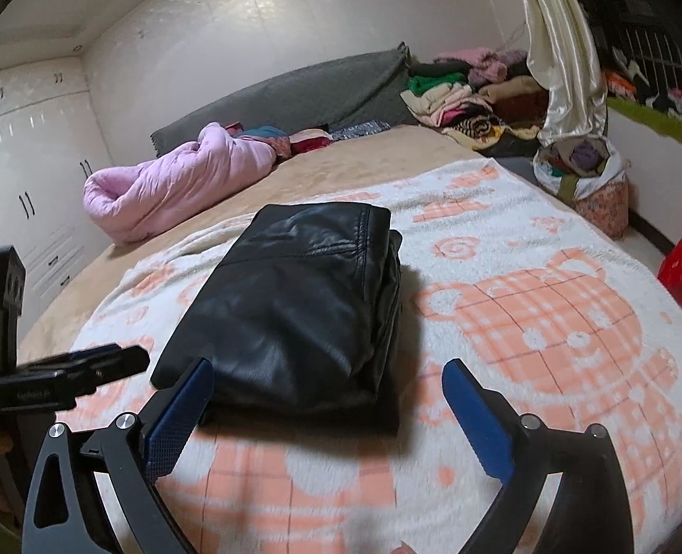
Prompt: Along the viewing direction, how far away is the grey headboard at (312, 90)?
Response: Close to 173.0 centimetres.

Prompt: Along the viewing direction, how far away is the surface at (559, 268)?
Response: Close to 27.5 centimetres.

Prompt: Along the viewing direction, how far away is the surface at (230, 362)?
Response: Close to 19.3 centimetres.

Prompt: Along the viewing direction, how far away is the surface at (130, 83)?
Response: Close to 166.8 centimetres.

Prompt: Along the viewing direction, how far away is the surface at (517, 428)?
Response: Close to 6.1 centimetres.

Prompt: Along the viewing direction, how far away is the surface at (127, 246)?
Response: Close to 108.5 centimetres.

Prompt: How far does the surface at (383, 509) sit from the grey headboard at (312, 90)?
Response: It comes to 219.8 centimetres.

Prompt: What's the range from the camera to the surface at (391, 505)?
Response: The camera is 14.6 centimetres from the surface at (391, 505).

